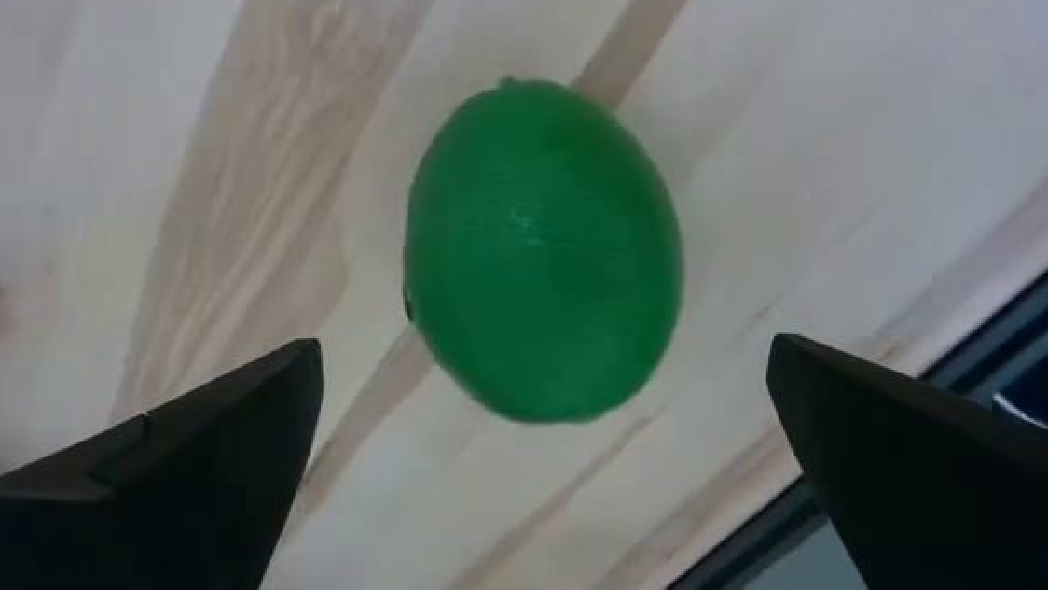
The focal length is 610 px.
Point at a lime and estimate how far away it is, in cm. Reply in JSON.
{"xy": [541, 251], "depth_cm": 12.8}
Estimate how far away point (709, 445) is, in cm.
21.7
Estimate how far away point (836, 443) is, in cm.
8.8
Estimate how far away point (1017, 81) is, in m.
0.159
